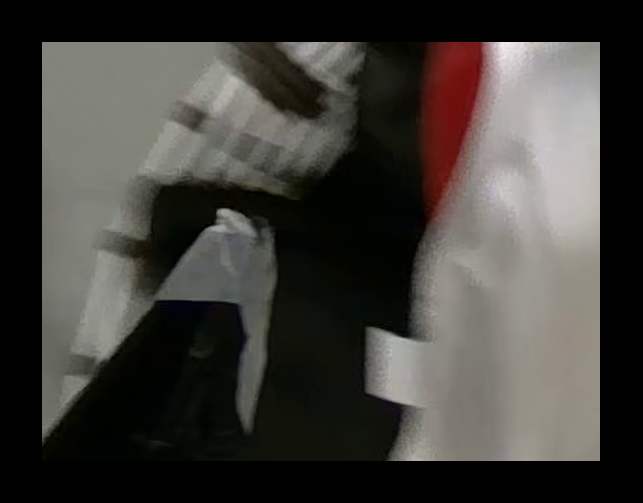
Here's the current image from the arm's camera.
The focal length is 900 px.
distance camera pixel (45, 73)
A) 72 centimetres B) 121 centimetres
A) 72 centimetres
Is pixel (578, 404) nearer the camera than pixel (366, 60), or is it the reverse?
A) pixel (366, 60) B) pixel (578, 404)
B) pixel (578, 404)
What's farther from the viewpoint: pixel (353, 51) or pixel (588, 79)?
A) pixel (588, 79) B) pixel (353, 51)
B) pixel (353, 51)
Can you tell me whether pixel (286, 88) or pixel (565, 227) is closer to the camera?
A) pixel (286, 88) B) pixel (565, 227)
B) pixel (565, 227)
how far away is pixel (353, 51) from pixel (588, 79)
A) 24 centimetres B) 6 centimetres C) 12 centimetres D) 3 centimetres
C) 12 centimetres
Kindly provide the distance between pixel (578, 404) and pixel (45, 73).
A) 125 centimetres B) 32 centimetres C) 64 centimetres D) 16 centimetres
C) 64 centimetres
